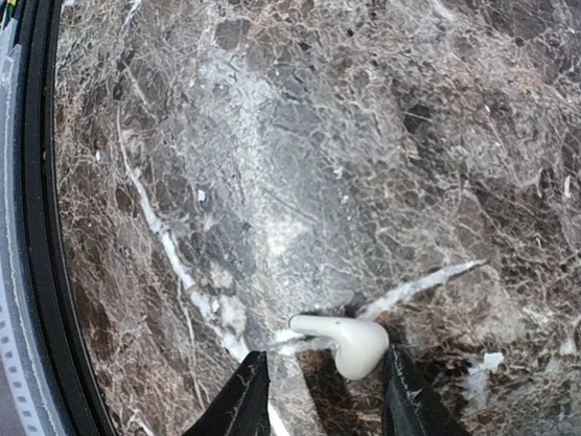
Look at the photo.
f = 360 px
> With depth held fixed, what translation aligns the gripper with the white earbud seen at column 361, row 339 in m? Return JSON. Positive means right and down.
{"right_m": 0.010, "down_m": -0.005}
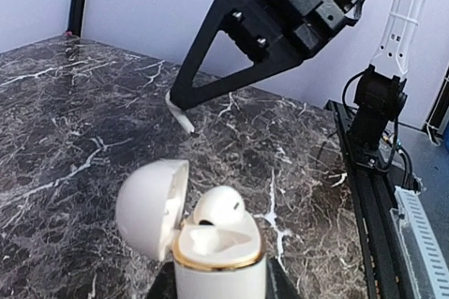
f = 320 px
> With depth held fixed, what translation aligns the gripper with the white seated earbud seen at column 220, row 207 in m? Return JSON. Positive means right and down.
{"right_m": -0.001, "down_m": -0.025}
